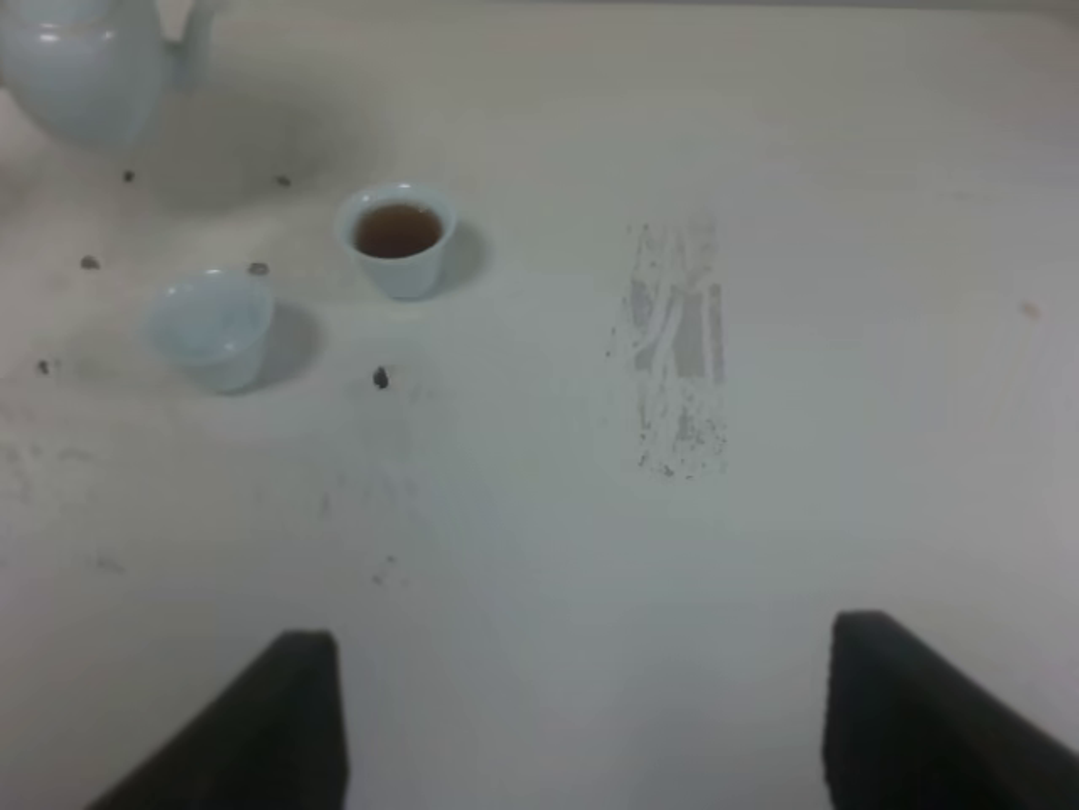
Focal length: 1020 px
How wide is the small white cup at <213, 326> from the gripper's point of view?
roughly 5.1 cm

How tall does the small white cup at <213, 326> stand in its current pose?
Its top is 4.1 cm up.

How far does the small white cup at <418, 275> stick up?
Its top is 3.8 cm up.

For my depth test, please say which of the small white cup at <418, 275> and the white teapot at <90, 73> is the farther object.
I'd go with the small white cup.

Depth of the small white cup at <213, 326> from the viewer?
It's roughly 47.9 cm from the lens.

